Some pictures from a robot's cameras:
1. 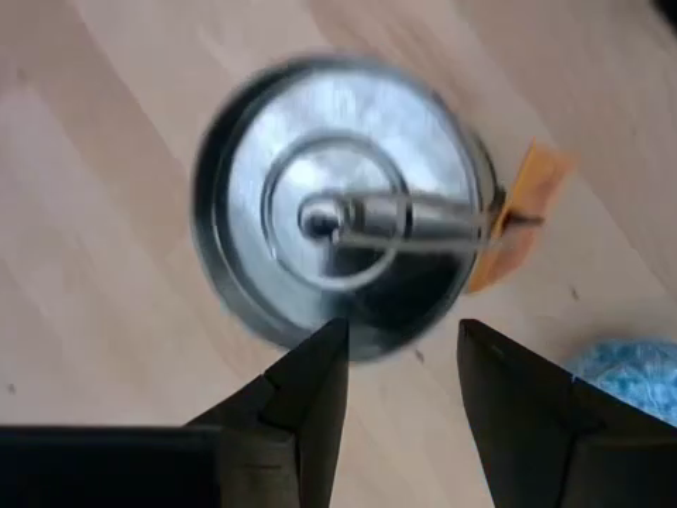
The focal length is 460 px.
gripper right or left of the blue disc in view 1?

left

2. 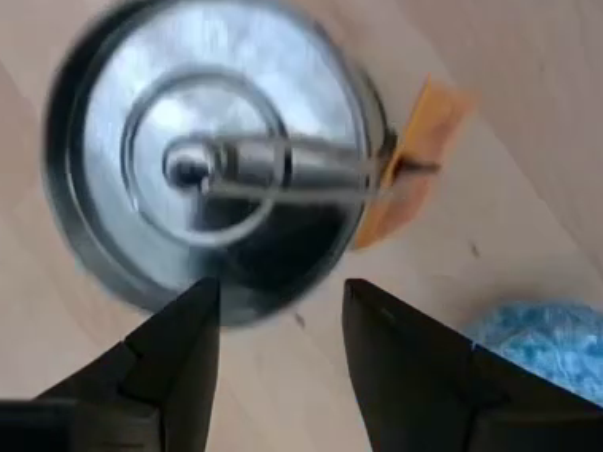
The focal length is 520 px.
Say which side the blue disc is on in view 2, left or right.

right

